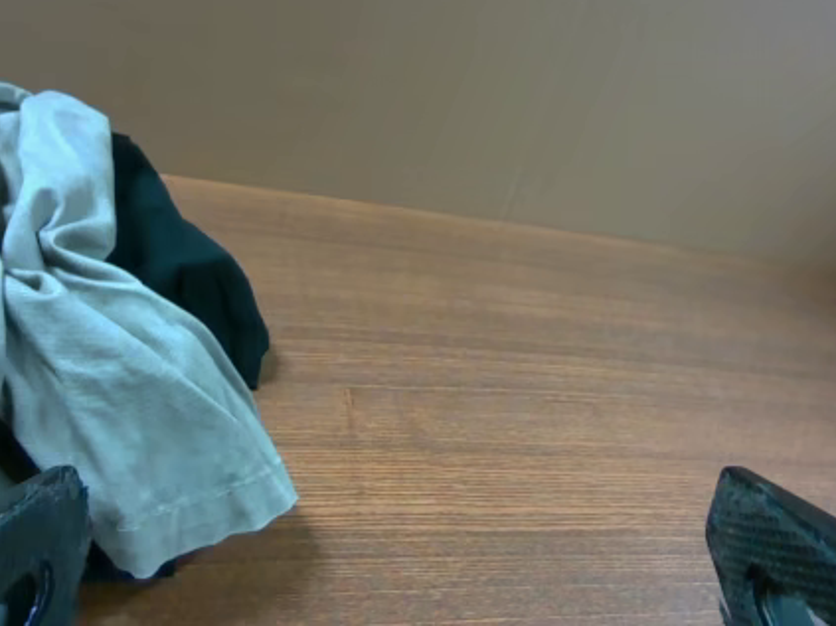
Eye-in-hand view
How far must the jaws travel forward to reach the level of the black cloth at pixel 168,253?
22.7 cm
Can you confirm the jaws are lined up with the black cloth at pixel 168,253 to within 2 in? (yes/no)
no
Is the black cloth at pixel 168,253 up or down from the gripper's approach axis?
down
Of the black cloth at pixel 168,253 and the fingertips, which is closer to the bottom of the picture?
the fingertips
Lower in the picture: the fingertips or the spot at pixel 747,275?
the fingertips
